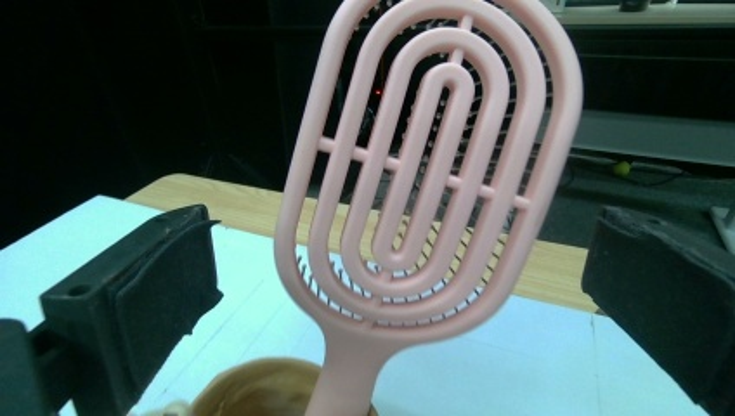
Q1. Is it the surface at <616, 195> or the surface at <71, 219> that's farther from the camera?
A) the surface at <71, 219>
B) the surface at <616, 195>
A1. B

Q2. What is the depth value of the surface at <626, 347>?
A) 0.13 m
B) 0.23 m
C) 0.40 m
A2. B

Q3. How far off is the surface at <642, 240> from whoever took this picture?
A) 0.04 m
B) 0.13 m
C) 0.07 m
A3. C

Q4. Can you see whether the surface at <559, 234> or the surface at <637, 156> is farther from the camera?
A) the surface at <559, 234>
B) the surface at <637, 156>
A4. B

